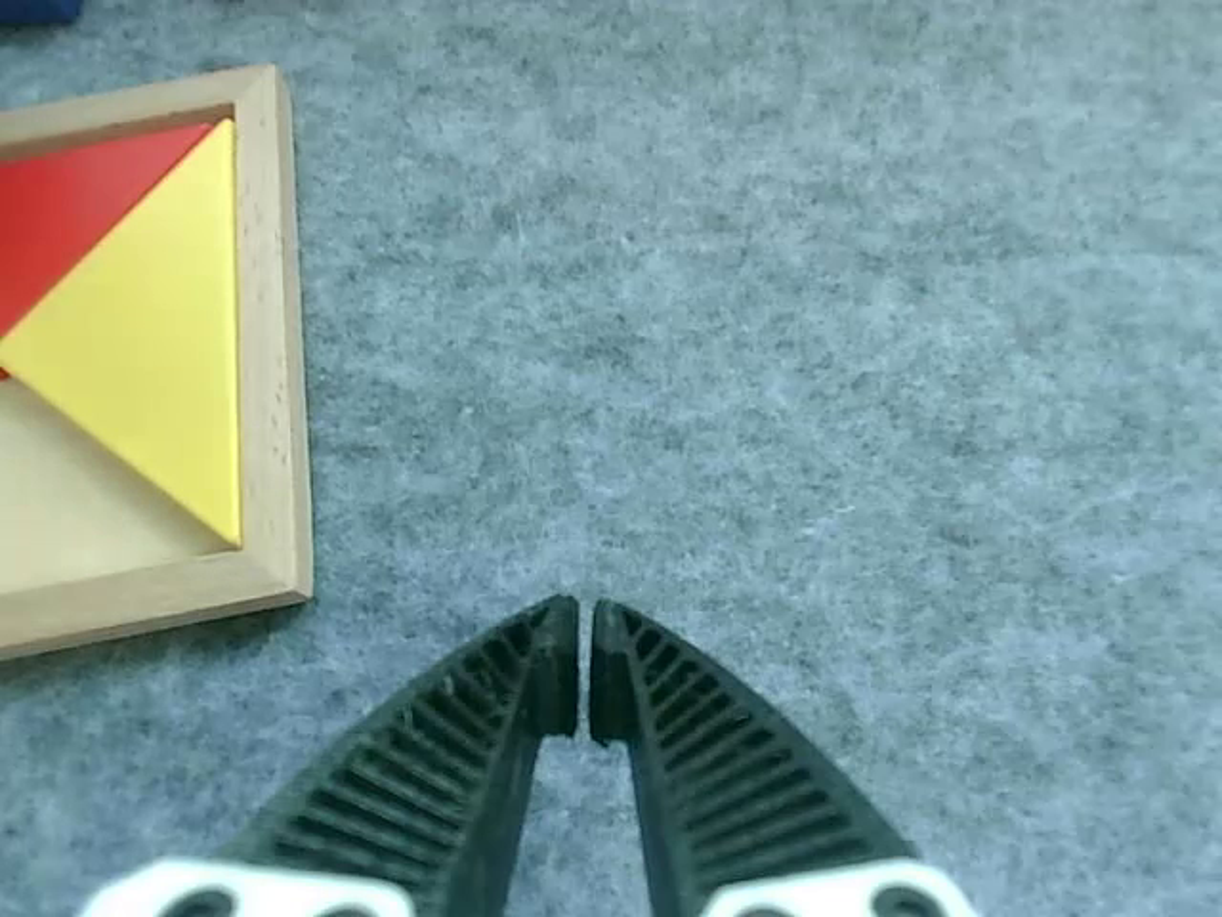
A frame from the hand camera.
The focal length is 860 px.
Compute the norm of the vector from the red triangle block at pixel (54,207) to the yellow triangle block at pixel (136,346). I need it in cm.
approx. 4.2 centimetres
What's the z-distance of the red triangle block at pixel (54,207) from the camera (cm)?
approx. 18.1 centimetres
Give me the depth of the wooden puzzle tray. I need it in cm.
approx. 15.9 centimetres
